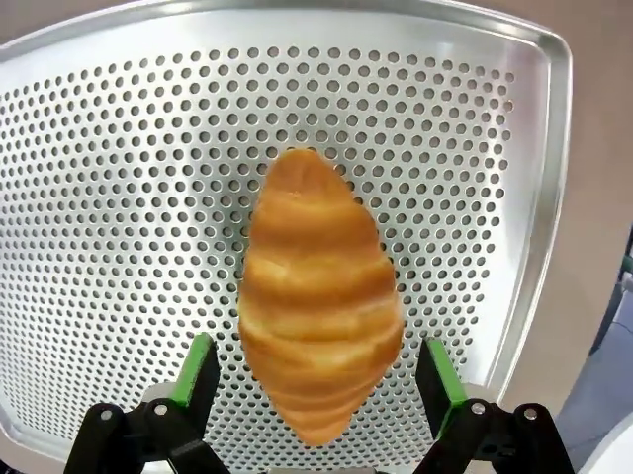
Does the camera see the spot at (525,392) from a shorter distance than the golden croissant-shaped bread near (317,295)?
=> nope
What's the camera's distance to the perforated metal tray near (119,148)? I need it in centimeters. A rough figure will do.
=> 14
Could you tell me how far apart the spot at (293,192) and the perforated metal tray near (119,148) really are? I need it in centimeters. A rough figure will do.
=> 9
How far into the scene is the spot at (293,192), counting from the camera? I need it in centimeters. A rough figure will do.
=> 12
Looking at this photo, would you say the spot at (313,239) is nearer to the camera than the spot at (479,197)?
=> yep
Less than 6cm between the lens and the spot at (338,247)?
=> nope
